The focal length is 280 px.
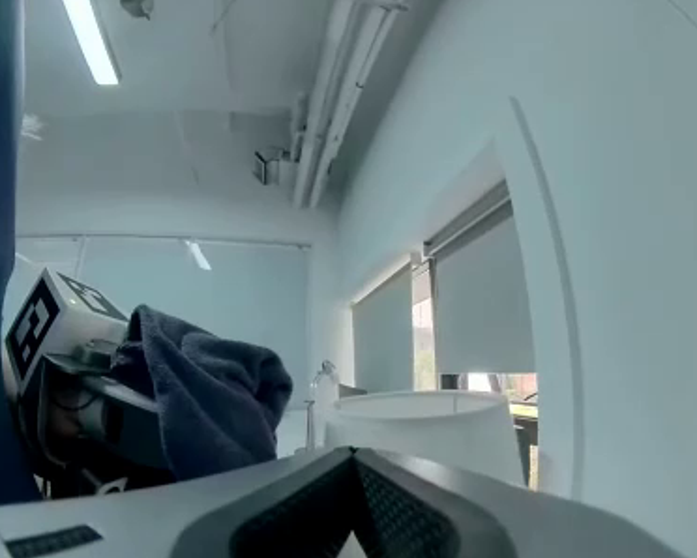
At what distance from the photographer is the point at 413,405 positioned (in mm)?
174

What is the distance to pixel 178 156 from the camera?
2907mm

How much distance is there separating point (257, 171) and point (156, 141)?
4.340 feet

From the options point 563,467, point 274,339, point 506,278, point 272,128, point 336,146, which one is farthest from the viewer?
point 272,128

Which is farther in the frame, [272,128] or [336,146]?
[272,128]

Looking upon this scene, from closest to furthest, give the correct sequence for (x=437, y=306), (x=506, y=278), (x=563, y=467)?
(x=563, y=467)
(x=506, y=278)
(x=437, y=306)

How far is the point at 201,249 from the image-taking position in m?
2.81

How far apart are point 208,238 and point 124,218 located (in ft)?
3.36

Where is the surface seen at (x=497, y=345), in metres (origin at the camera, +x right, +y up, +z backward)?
(0.568, -0.245, -0.976)

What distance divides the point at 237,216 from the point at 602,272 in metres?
3.08

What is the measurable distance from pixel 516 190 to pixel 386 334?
59.11 inches

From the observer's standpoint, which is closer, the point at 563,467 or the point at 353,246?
the point at 563,467

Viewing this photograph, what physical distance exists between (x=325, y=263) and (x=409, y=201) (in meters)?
1.72

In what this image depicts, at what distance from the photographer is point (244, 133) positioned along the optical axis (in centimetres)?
309.1

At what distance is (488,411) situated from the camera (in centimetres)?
11.6

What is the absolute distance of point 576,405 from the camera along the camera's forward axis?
452 mm

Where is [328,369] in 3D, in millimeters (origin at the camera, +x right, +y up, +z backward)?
(-106, -471, -1422)

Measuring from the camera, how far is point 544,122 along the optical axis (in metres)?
0.62

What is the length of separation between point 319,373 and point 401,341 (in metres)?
0.62

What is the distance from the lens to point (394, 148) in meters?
1.66

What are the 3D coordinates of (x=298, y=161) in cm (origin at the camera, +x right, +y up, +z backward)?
(-49.2, 116.1, -273.5)

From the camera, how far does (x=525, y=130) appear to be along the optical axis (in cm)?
67.2

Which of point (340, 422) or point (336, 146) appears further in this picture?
point (336, 146)
